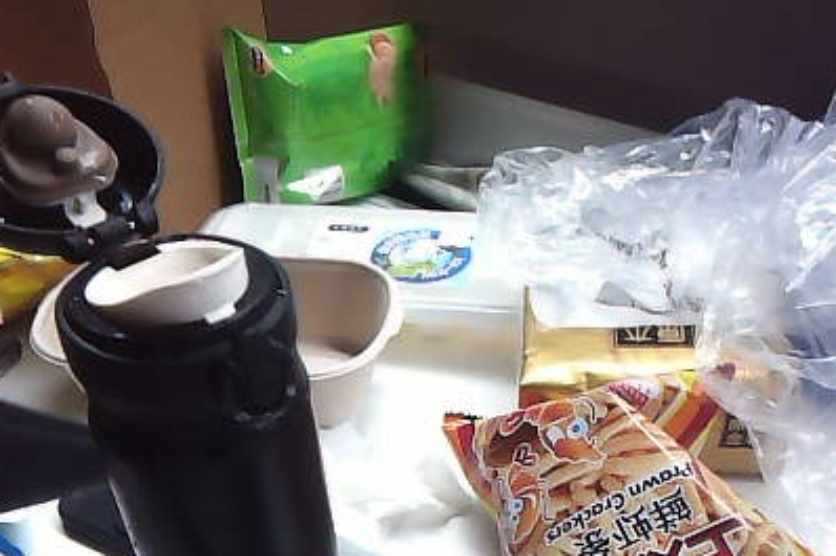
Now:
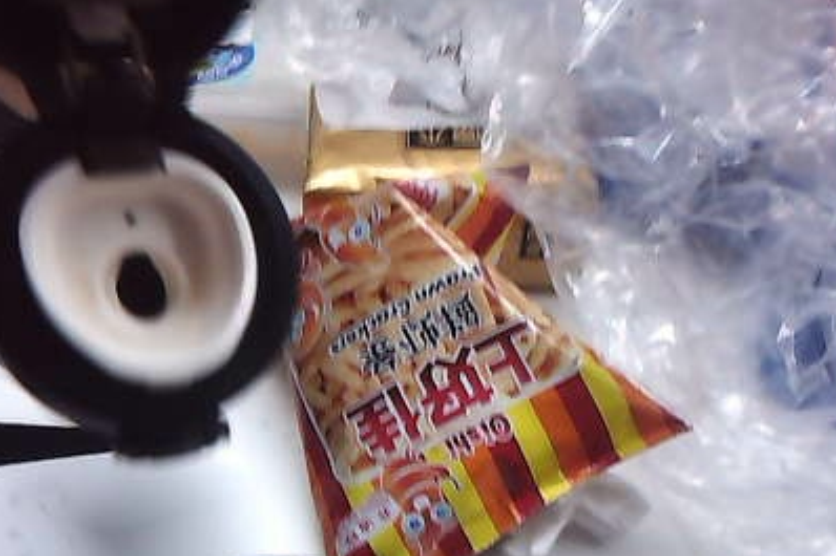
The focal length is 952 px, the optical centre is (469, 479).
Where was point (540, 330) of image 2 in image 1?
[753, 527]
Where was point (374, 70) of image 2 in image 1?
[584, 273]
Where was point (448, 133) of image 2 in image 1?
[653, 330]
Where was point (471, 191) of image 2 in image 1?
[680, 390]
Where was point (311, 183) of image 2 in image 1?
[526, 378]
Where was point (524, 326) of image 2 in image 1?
[735, 522]
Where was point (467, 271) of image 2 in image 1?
[680, 468]
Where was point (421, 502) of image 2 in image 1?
out of view
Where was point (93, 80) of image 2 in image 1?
moved
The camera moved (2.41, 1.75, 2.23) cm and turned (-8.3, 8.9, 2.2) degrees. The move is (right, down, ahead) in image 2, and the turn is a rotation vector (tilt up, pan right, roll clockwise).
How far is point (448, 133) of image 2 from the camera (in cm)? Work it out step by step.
In image 1: (653, 330)
Lens distortion: small
Without the rotation = (653, 330) rotated by (8.3, -8.9, -2.2) degrees = (498, 184)
Parallax in y = 184 - 133 = 51 px
Pixels from centre = 184 - 479 = -295 px
Depth = (focal length · move down - pixels from centre · move ahead) / parallax = (952 · 1.75 - (-295) · 2.23) / 51 = (1666 - (-657.85)) / 51 = 2323.85 / 51 = 45.6 cm
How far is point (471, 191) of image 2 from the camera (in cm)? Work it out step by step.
In image 1: (680, 390)
Lens distortion: small
Without the rotation = (680, 390) rotated by (8.3, -8.9, -2.2) degrees = (526, 246)
Parallax in x = 526 - 471 = 55 px
Pixels from centre = 526 - 469 = 57 px
Depth = (focal length · move right - pixels from centre · move ahead) / parallax = (952 · 2.41 - 57 · 2.23) / 55 = (2294.32 - 127.11) / 55 = 2167.21 / 55 = 39.4 cm
